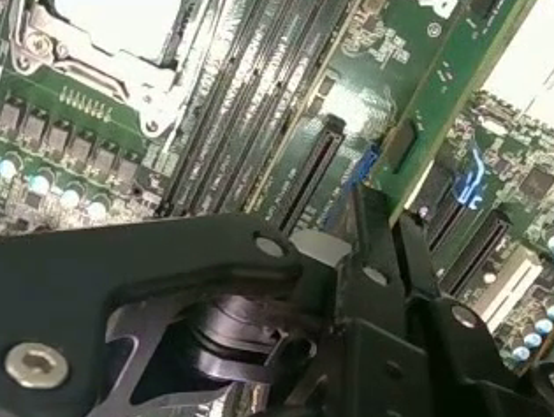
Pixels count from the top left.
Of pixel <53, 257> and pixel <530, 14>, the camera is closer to pixel <53, 257>.
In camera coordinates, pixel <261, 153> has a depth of 29.8 cm.
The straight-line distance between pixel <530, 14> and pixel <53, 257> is 21.7 cm.
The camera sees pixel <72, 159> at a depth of 31.0 cm.
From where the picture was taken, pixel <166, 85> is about 28.6 cm away.
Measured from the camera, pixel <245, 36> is 27.7 cm away.
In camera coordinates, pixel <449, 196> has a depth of 29.3 cm.
